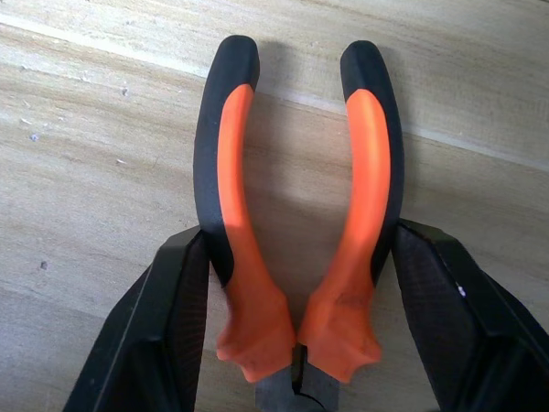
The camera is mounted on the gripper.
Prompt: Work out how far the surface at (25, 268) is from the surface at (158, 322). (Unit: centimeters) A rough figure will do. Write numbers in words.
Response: Seven centimetres.

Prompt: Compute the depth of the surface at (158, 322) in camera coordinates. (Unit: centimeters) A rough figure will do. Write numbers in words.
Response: Six centimetres.

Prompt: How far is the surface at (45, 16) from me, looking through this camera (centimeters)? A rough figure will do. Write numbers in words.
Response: Eleven centimetres.

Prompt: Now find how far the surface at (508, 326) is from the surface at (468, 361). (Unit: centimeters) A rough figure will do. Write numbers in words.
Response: One centimetre.

